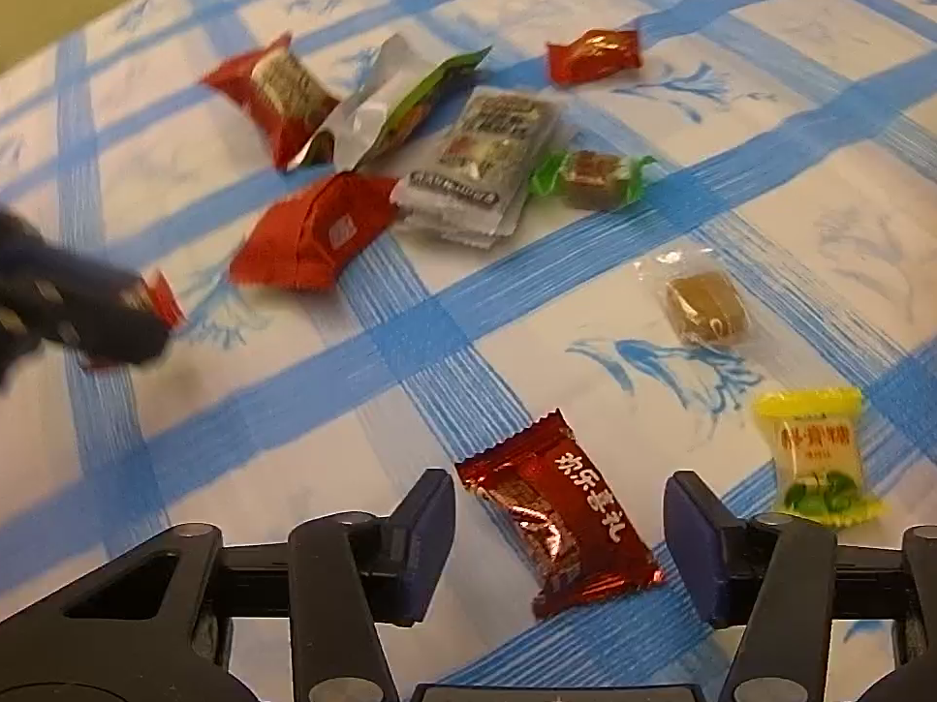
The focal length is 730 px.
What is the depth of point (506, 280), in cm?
25.0
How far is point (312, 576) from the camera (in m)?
0.078
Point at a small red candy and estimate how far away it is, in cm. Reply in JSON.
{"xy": [599, 52], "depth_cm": 32.3}
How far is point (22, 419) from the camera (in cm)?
22.1
